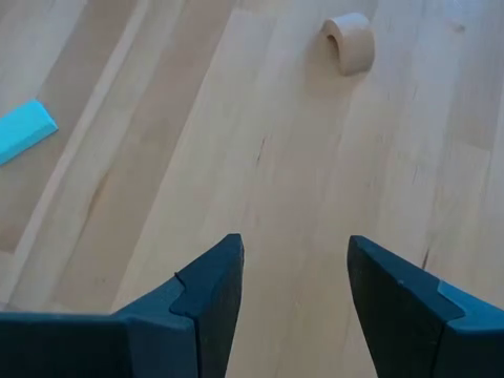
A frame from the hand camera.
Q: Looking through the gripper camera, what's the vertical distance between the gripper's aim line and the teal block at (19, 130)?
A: Up 0.006 m.
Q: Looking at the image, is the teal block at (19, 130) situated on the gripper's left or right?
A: Left.
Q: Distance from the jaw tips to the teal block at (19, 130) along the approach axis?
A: 0.197 m.
